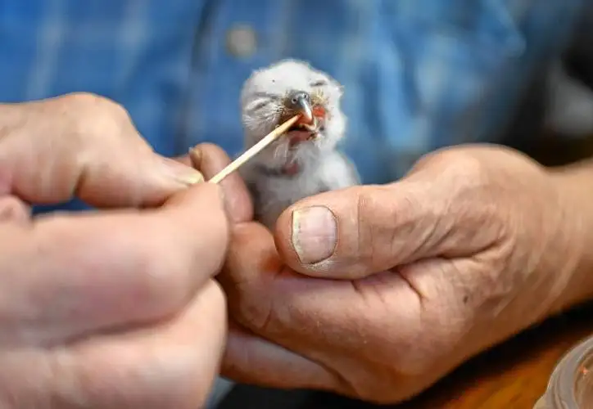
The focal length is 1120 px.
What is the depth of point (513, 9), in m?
0.41
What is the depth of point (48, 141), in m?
0.29
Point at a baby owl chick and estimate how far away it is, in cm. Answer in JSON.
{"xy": [300, 144], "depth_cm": 32.8}
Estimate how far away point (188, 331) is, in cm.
25.0
